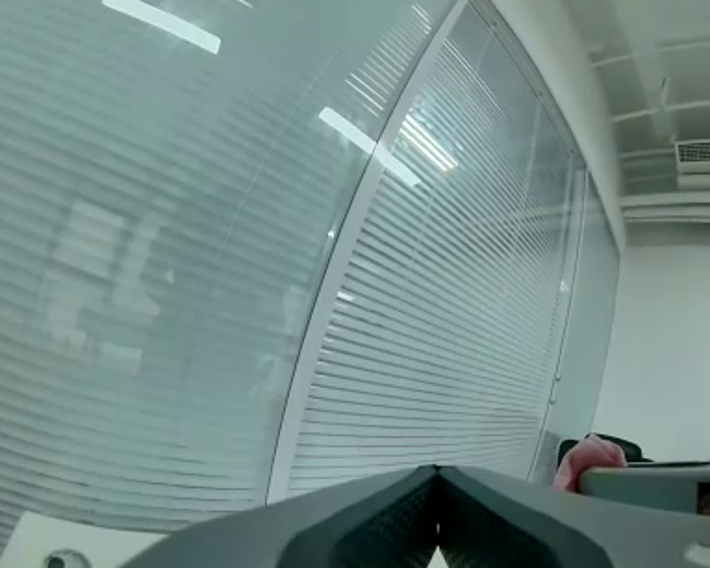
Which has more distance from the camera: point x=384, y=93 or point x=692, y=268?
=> point x=692, y=268
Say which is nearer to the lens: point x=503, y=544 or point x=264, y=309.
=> point x=503, y=544
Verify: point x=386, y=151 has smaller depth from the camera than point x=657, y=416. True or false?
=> true
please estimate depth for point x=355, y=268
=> 51.5 cm
